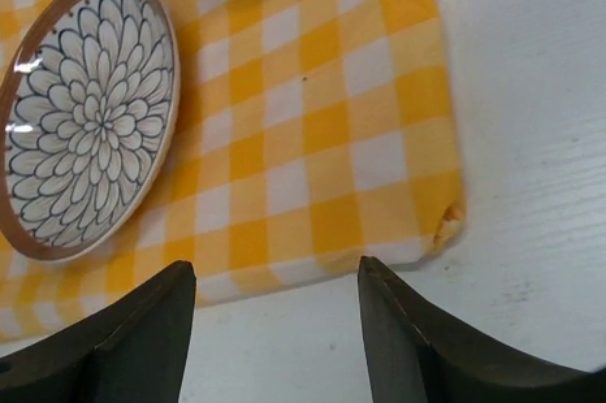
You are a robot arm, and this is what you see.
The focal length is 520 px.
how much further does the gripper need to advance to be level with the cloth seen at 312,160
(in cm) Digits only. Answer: 10
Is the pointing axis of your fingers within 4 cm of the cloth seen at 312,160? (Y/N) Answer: N
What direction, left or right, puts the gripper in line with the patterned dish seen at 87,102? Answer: left
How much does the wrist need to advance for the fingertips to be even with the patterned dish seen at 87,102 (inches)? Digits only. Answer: 9
